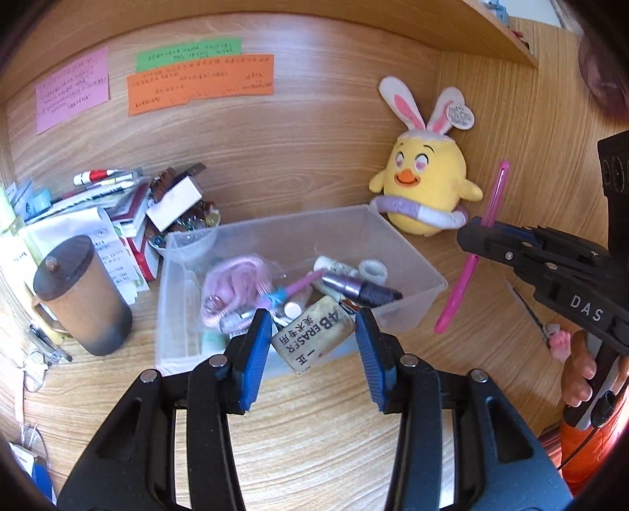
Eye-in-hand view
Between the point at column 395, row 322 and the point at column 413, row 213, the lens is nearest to the point at column 395, row 322.
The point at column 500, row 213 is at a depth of 315 mm.
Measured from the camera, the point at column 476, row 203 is 358 mm away.
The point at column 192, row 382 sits 63 mm from the camera.
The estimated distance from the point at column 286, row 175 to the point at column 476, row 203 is 341 mm.
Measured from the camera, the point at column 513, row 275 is 307 mm away.
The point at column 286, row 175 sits 381 mm from the camera.
